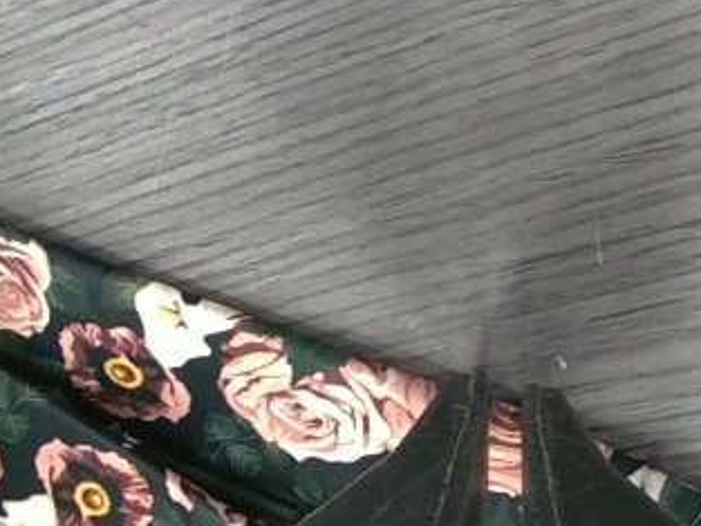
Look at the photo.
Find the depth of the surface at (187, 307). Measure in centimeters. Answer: 16.6
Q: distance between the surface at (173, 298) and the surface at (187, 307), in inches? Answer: 0.1
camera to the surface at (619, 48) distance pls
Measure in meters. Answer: 0.125
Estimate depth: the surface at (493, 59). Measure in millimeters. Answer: 132
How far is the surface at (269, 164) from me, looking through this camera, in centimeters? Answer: 15.2
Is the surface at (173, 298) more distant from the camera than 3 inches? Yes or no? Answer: Yes
